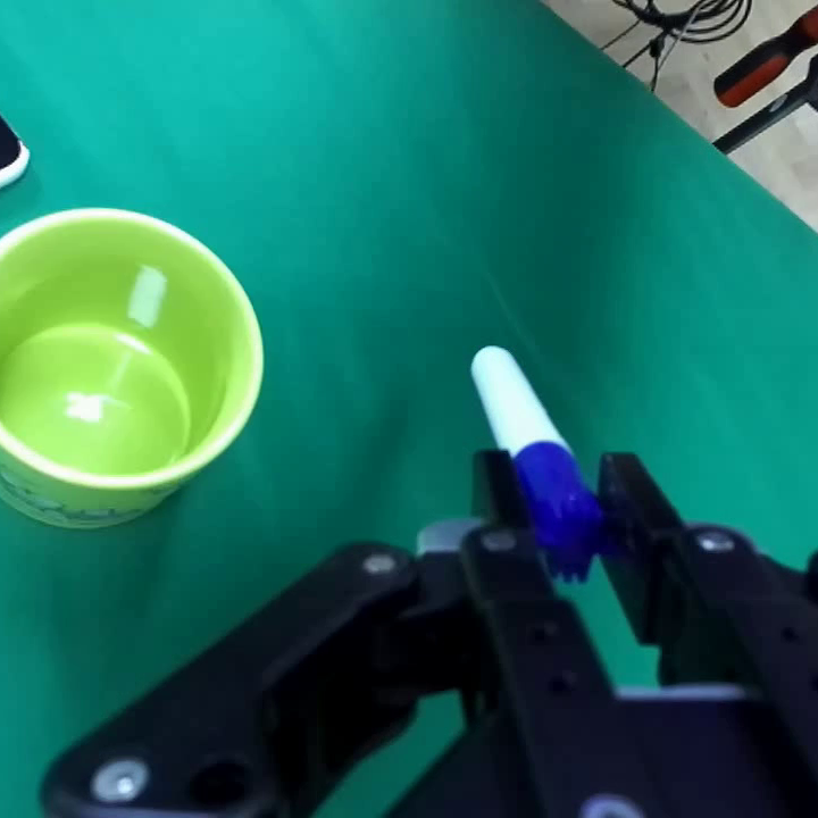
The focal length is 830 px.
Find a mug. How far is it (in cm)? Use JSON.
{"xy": [193, 328], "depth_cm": 29.3}
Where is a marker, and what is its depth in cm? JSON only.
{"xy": [515, 398], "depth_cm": 20.4}
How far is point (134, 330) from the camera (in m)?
0.32
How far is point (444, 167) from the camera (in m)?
0.43
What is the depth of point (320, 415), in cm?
36.4
